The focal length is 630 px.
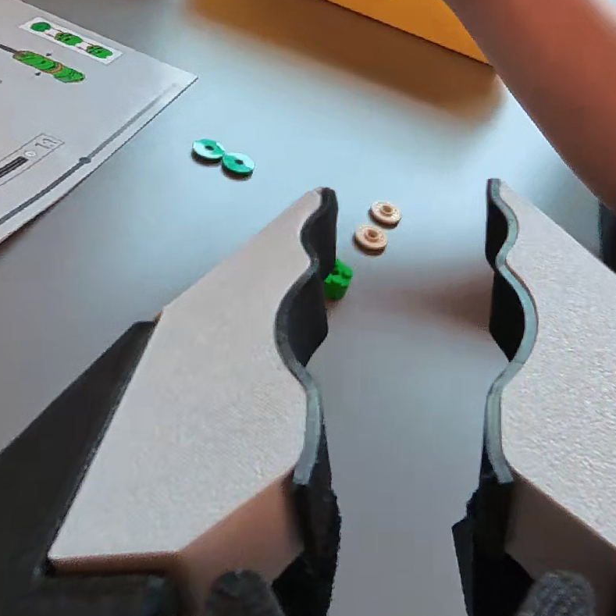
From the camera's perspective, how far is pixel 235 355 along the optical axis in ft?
0.301

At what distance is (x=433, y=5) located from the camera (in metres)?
0.477

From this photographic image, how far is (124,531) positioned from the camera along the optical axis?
7.3 cm

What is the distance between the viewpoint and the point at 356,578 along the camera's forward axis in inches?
8.07

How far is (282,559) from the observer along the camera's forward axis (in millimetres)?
81

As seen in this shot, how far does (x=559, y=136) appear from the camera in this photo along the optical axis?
0.325 m

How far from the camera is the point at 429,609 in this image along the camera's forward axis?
20.4 cm

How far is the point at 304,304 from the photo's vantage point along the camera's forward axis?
104 millimetres

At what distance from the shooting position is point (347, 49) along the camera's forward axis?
452 mm
